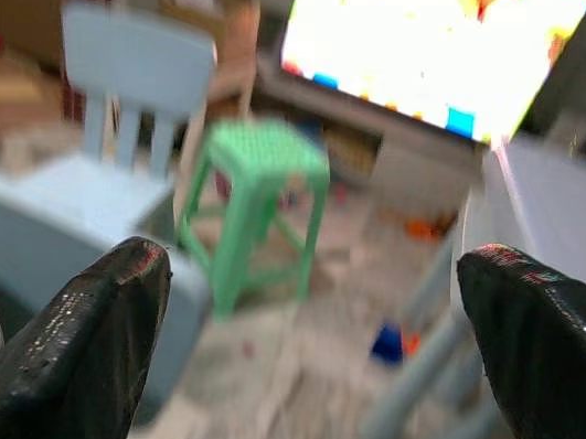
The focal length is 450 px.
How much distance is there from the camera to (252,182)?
0.916 meters

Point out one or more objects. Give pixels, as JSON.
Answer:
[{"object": "bright screen", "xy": [423, 36]}]

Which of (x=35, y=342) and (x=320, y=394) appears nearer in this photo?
(x=35, y=342)

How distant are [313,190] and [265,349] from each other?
0.385 meters

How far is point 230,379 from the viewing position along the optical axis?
0.922 meters

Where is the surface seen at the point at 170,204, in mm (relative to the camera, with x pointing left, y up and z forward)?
(280, 33, 1002)

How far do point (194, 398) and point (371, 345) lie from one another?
18.05 inches

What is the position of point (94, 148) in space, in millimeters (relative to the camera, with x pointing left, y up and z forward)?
(457, 163, 1003)

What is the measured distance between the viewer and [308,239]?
43.17 inches

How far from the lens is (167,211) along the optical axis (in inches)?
38.80

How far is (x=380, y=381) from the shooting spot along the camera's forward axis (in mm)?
1015

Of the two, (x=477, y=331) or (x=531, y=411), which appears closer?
(x=531, y=411)

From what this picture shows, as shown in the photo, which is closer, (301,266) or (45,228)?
(45,228)

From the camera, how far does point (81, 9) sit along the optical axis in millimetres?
907

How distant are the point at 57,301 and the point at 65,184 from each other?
934mm

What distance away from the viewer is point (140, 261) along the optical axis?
0.086 m

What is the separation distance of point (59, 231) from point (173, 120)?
697mm

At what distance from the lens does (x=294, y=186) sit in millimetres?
991
